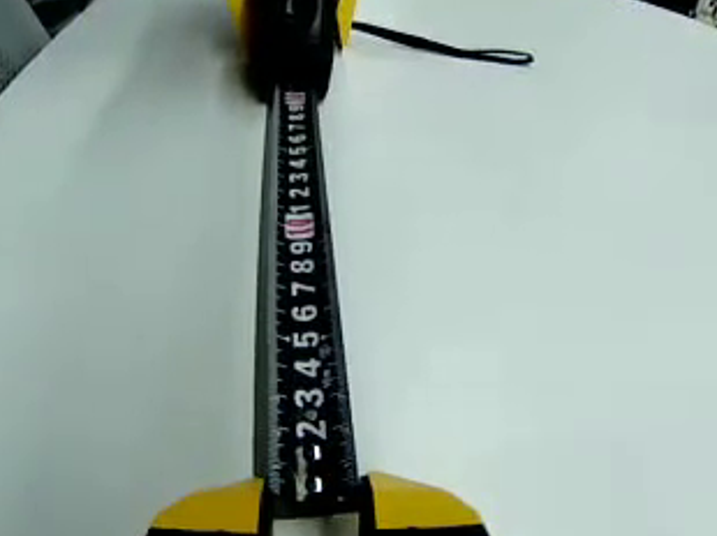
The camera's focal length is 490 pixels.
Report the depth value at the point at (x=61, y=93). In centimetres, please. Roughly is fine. 27 centimetres
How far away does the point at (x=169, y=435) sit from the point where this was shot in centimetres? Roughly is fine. 14 centimetres
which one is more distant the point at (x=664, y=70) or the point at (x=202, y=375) the point at (x=664, y=70)
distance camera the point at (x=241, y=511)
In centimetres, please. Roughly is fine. 9 centimetres
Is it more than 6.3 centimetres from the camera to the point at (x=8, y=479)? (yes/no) yes
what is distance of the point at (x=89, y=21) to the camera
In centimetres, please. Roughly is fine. 36 centimetres
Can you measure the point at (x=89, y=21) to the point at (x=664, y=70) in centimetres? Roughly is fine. 56 centimetres
